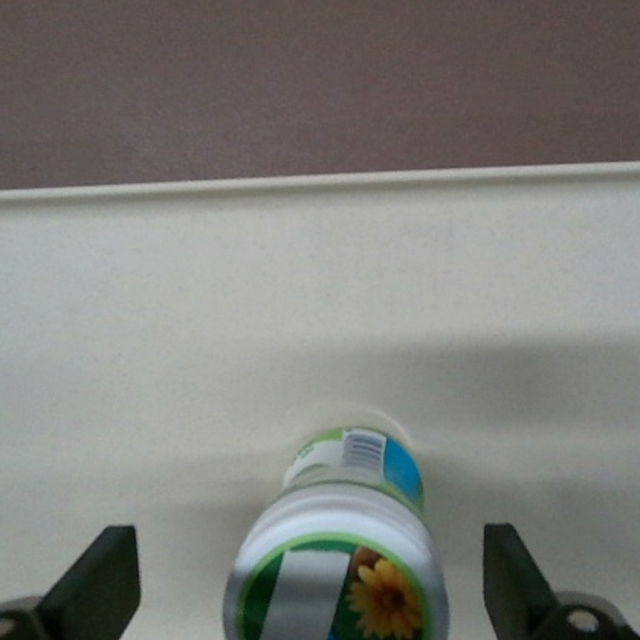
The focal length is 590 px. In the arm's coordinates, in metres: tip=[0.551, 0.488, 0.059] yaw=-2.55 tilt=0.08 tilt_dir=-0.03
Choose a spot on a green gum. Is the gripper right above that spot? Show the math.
Green gum: pixel (338, 581)
Going straight down, the gripper lands at: (313, 529)
Gap right in the picture: about 0.008 m
Gap up in the picture: about -0.004 m
Picture right, in the arm's axes = (cos(yaw), sin(yaw)) = (cos(-2.55), sin(-2.55)) = (-0.830, -0.558)
Picture up, in the arm's axes = (-sin(yaw), cos(yaw)) = (0.558, -0.830)
Move = gap right * picture right + gap up * picture up = 0.008 * (-0.830, -0.558) + (-0.004) * (0.558, -0.830) = (-0.009, -0.001) m
Goal = tip + move = (0.551, 0.488) + (-0.009, -0.001) = (0.542, 0.487) m
Distance to move = sqrt((-0.009)^2 + (-0.001)^2) = 0.009 m
Lined up (within 0.02 m)? 0.009 < 0.02, so yes
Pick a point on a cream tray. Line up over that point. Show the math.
Cream tray: pixel (38, 342)
Going straight down, the gripper lands at: (313, 529)
Gap right in the picture: about -0.114 m
Gap up in the picture: about 0.044 m
Picture right, in the arm's axes = (cos(yaw), sin(yaw)) = (cos(-2.55), sin(-2.55)) = (-0.830, -0.558)
Picture up, in the arm's axes = (-sin(yaw), cos(yaw)) = (0.558, -0.830)
Move = gap right * picture right + gap up * picture up = -0.114 * (-0.830, -0.558) + 0.044 * (0.558, -0.830) = (0.119, 0.027) m
Goal = tip + move = (0.551, 0.488) + (0.119, 0.027) = (0.670, 0.515) m
Distance to move = sqrt(0.119^2 + 0.027^2) = 0.122 m
Already lined up (within 0.02 m)? 0.122 >= 0.02, so no
